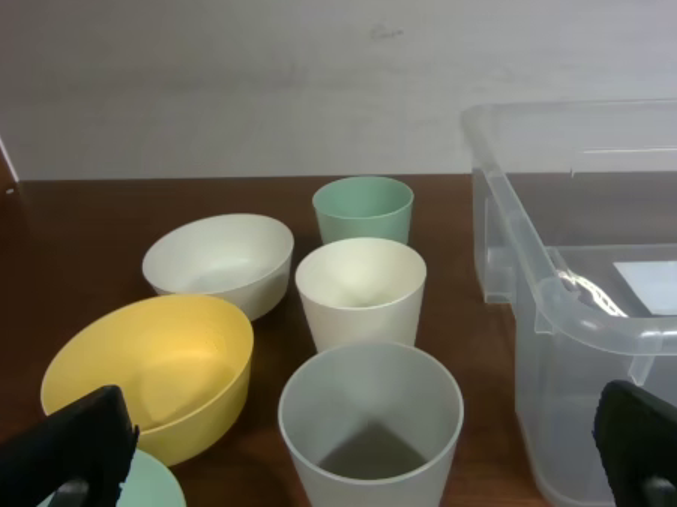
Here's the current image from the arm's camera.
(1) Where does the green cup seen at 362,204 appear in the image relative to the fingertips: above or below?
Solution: above
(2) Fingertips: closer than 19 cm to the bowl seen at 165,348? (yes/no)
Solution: no
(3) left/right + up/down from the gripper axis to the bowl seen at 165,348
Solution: left 14.4 cm; down 14.8 cm
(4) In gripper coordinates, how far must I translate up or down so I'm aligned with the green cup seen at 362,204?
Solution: down 8.3 cm
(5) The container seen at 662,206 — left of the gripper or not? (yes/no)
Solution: no
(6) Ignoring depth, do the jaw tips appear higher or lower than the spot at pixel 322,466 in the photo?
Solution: higher
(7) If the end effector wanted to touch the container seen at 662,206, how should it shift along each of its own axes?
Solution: right 25.5 cm; down 8.9 cm; forward 32.2 cm
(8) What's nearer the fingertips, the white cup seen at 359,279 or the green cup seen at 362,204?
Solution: the white cup
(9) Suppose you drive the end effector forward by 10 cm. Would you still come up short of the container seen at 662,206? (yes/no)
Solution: yes
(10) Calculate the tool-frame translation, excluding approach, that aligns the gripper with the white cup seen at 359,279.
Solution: left 0.7 cm; down 9.9 cm
